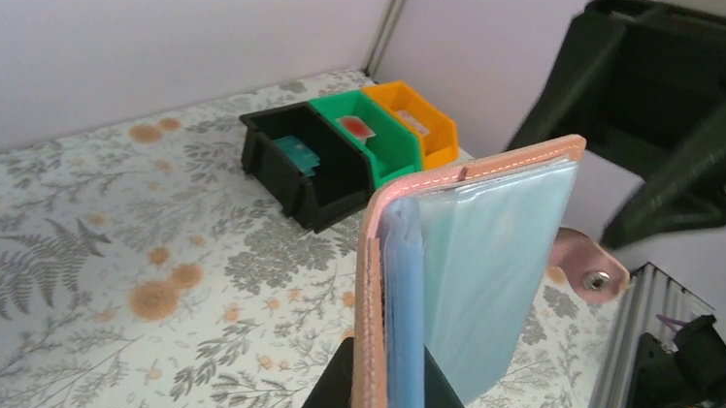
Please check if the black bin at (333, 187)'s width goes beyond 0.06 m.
yes
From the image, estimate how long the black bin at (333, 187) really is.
0.190 m
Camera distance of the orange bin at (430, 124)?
0.777 m
